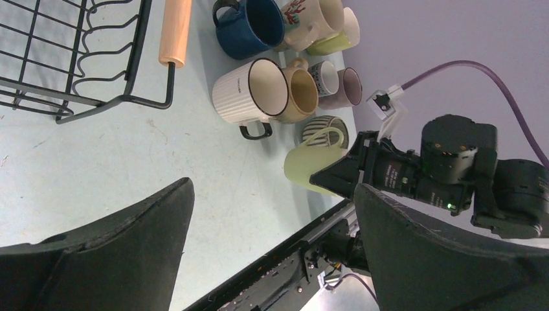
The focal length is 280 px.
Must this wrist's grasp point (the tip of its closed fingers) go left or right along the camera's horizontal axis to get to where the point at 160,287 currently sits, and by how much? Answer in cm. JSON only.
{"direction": "left", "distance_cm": 4.4}

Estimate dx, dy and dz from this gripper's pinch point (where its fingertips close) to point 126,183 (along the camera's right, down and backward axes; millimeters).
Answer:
(-187, 15, -199)

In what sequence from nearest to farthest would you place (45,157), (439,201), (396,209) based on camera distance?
(396,209) → (45,157) → (439,201)

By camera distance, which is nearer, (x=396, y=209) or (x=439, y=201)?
(x=396, y=209)

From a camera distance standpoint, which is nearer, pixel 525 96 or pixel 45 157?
pixel 45 157

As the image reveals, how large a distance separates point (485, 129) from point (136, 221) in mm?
325

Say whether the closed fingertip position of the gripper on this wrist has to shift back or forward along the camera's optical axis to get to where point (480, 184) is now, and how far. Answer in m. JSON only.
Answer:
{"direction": "forward", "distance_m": 0.151}

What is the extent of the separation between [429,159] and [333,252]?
38.4 cm

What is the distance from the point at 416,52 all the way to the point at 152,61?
655 millimetres

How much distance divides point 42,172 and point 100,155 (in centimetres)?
5.7

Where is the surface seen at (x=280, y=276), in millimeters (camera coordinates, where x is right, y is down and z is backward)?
(8, 231, -537)

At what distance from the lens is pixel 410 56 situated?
0.736 metres

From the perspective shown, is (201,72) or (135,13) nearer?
(135,13)

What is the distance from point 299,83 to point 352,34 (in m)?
0.193

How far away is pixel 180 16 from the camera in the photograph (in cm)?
20.1

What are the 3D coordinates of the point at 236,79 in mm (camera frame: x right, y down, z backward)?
(-58, -113, -408)

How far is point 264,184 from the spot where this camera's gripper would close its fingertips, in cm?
38.3

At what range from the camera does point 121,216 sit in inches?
3.73

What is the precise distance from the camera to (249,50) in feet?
1.524

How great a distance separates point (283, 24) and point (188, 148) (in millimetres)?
264

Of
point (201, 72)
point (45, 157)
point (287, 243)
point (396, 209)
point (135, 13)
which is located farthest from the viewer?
point (287, 243)

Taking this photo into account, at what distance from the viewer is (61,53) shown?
0.308 metres

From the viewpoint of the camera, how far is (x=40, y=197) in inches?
11.23

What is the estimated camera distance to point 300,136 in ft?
2.051

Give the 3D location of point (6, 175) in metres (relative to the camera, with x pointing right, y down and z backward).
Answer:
(-0.262, 0.018, -0.269)

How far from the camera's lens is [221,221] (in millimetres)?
451

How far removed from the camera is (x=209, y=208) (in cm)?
43.5
